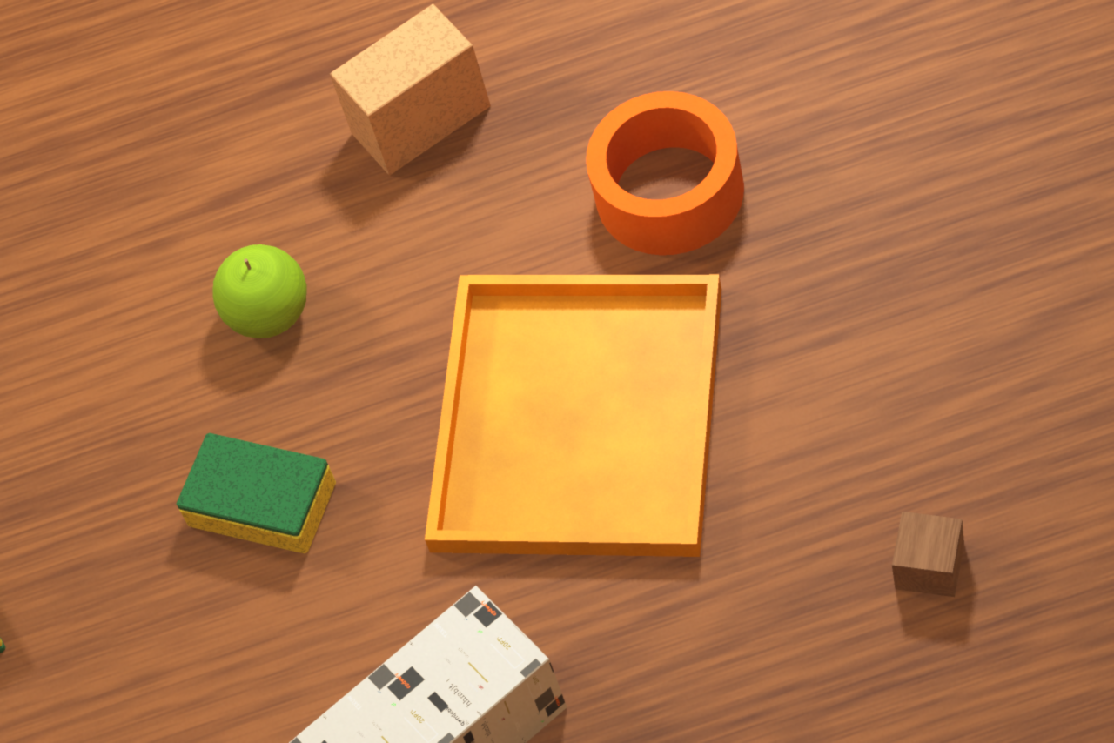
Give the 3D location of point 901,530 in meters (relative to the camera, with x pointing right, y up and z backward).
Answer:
(0.216, -0.100, -1.929)

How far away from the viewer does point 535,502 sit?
2.015m

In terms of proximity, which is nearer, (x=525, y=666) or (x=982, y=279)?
(x=525, y=666)

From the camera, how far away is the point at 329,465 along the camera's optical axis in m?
2.058

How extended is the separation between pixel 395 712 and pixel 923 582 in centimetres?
34.2

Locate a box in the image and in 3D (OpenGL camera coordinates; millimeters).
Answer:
(411, 89), at (-101, 195, -2119)

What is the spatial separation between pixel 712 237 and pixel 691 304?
5.4cm

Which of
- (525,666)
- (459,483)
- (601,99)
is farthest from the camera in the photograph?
(601,99)

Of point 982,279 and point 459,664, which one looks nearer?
point 459,664

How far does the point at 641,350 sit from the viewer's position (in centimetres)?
206.2

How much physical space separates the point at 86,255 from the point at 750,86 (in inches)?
19.11

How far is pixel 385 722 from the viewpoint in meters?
1.873

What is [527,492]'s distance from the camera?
2.020 meters

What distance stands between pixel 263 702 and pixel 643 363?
340 millimetres

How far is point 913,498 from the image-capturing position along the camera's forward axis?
1977 millimetres

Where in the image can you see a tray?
(576, 416)

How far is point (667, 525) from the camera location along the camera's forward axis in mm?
1992

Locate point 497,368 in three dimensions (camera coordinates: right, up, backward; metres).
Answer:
(-0.040, 0.002, -2.073)

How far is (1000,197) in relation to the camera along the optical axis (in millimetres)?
2084
